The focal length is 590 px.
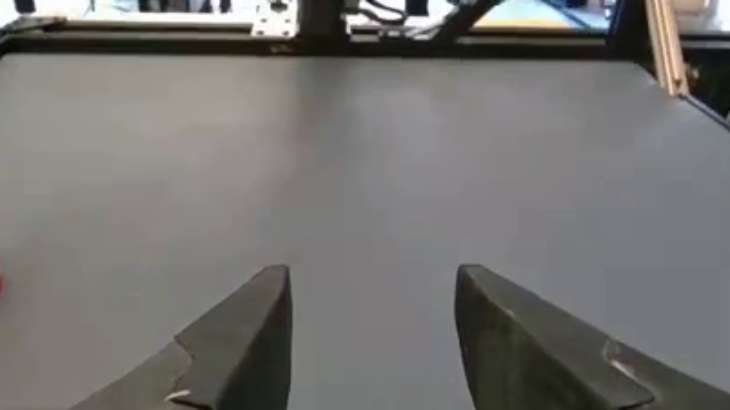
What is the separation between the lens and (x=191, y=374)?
6.5cm

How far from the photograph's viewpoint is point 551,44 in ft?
2.335

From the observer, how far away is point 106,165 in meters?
0.433

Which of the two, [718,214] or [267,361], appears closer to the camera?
[267,361]

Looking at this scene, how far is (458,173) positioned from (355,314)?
182mm

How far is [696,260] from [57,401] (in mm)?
367

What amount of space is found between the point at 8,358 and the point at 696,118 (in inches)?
23.41

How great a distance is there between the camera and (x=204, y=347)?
72 mm

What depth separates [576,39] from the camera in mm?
730

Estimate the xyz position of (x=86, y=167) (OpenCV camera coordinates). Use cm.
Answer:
(-21.1, -2.8, 42.9)

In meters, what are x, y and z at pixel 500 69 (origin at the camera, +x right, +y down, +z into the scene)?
(0.151, -0.153, 0.673)

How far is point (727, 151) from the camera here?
0.517 metres

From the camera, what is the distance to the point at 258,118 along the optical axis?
52.0 centimetres

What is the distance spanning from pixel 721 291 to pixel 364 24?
1.612ft

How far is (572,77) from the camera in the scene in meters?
0.659

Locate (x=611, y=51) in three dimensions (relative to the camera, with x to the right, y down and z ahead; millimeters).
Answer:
(290, -182, 714)

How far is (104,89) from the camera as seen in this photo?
55.9 cm

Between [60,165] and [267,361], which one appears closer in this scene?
[267,361]

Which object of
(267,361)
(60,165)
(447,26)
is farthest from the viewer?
(447,26)

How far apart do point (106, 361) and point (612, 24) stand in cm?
66.6

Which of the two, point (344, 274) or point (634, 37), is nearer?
point (344, 274)

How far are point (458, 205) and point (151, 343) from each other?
0.225 metres

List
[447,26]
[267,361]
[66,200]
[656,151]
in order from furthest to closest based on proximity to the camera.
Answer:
1. [447,26]
2. [656,151]
3. [66,200]
4. [267,361]
